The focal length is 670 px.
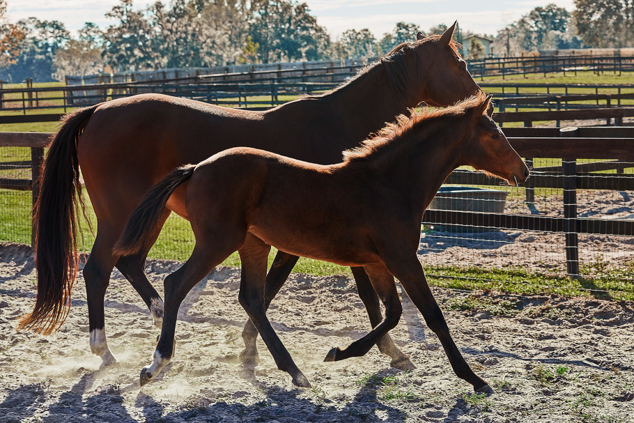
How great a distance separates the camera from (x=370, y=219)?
13.4 ft

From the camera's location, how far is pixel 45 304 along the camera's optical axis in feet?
15.4

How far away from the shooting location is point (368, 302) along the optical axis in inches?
190

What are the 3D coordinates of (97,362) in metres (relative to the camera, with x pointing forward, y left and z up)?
(4.65, 1.52, -1.04)

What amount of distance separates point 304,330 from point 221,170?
6.04 ft

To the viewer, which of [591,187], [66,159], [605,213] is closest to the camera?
[66,159]

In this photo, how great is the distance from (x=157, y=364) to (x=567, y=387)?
8.00 feet

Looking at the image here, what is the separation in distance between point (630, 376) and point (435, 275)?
262cm

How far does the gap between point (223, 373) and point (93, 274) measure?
1238 mm

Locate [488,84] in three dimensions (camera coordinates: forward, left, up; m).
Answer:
(26.30, -6.69, 4.96)

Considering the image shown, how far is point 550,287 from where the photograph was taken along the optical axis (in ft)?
20.0

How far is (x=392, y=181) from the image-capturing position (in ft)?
13.8

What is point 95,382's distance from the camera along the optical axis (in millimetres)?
4277

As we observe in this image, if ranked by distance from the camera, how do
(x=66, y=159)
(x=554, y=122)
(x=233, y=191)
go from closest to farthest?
1. (x=233, y=191)
2. (x=66, y=159)
3. (x=554, y=122)

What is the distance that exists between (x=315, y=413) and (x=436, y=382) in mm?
861

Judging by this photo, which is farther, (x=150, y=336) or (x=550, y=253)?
(x=550, y=253)

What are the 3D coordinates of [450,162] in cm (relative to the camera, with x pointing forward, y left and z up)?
(443, -88, 32)

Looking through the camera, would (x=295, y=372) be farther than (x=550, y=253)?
No

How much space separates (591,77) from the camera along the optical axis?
38.8 meters

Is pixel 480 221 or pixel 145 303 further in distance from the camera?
pixel 480 221

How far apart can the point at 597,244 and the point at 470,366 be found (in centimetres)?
405

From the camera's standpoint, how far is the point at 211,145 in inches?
189

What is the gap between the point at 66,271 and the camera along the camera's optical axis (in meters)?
4.79
